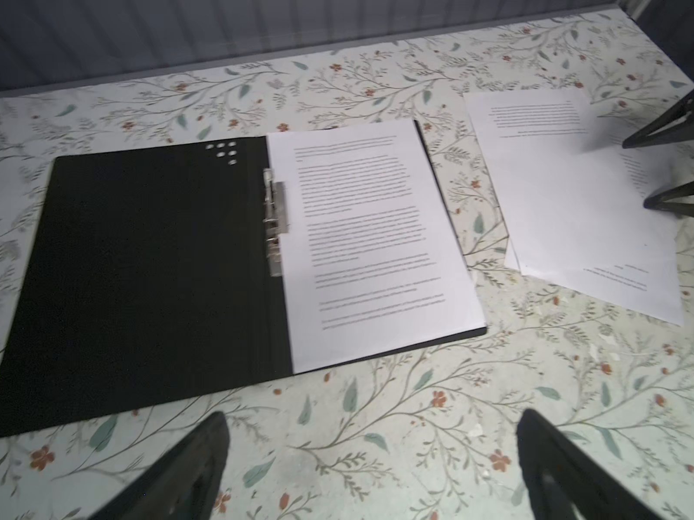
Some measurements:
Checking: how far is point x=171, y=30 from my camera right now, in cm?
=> Estimated at 47.7 centimetres.
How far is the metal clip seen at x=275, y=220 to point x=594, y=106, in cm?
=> Best guess: 52.9 centimetres.
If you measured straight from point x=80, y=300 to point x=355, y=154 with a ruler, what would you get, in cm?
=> My estimate is 35.1 centimetres.
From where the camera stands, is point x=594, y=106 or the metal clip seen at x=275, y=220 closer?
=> Pretty sure it's the metal clip seen at x=275, y=220.
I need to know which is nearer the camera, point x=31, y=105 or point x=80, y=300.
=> Point x=80, y=300.
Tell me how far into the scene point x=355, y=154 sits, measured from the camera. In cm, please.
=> Its depth is about 40.7 centimetres.
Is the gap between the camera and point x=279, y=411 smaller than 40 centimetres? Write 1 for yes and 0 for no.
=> 1
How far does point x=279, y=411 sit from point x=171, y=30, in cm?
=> Roughly 54.3 centimetres.
